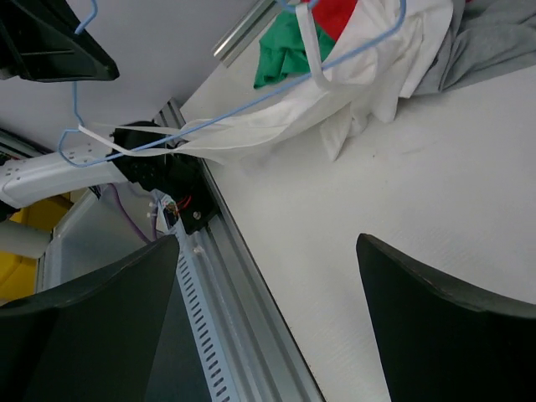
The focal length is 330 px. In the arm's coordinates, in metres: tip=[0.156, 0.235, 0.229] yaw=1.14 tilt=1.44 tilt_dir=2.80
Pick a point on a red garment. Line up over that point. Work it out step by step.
Red garment: pixel (332, 14)
Where the gripper would land: (402, 319)
Error right in the picture ≈ 0.012 m, after correcting for the viewing angle (in raw pixels, the point is left of the landing spot)
Error up in the picture ≈ 0.353 m
Picture right, in the arm's axes = (cos(yaw), sin(yaw)) = (cos(1.14), sin(1.14)) = (0.418, 0.909)
Picture up, in the arm's axes = (-sin(yaw), cos(yaw)) = (-0.909, 0.418)
Move = error right × picture right + error up × picture up = 0.012 × (0.418, 0.909) + 0.353 × (-0.909, 0.418) = (-0.316, 0.158) m
New position = tip + move = (0.156, 0.235) + (-0.316, 0.158) = (-0.160, 0.393) m
Distance to move = √((-0.316)² + 0.158²) = 0.353 m
Lined up to begin with (within 0.02 m)? 0.353 ≥ 0.02, so no
